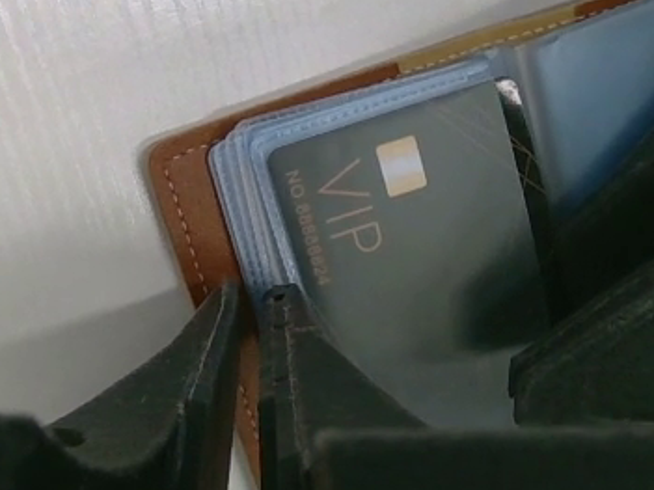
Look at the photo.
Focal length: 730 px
The side-to-side move that centers the gripper on the black VIP card is 0.032 metres right.
